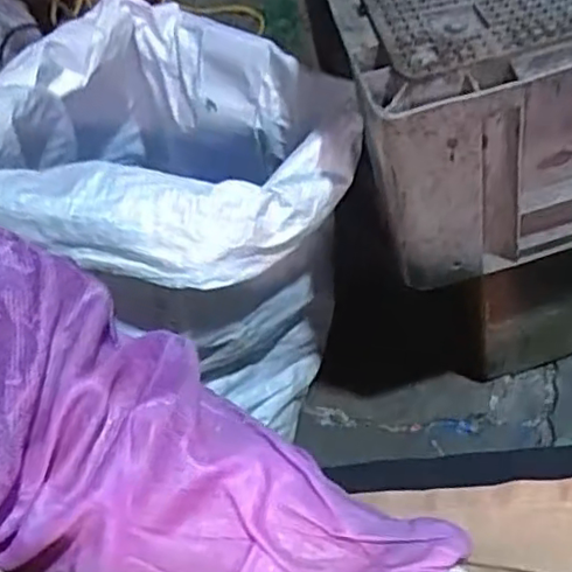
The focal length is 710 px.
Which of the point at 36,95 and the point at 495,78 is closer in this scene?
the point at 495,78

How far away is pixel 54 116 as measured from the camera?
2.462 feet

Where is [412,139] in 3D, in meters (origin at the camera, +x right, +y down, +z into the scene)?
(0.086, -0.097, 0.474)

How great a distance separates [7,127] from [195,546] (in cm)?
47.4

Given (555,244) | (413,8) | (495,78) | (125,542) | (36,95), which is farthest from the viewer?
(36,95)

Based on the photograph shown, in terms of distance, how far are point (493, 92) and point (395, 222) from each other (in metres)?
0.129

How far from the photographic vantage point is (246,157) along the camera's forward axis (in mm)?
818

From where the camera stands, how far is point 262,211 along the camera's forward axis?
1.829 feet

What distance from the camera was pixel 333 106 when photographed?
655 millimetres

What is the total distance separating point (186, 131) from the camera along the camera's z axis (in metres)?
0.820

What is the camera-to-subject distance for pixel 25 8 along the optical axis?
1339mm

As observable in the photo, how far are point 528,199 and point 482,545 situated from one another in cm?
34.0

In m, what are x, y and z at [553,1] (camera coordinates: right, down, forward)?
(0.188, -0.199, 0.484)

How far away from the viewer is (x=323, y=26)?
0.632m

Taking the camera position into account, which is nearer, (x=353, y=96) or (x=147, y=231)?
(x=147, y=231)

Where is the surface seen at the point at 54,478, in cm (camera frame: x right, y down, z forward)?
(-7.8, 6.7, 26.2)

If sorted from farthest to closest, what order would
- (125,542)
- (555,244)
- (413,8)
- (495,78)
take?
(555,244) → (413,8) → (495,78) → (125,542)

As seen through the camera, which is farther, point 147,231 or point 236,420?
point 147,231

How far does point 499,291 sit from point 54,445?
0.474 meters

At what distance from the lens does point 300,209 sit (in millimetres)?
569

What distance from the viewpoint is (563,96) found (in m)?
0.487

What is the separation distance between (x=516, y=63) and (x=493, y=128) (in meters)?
0.055

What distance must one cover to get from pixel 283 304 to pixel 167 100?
0.913ft
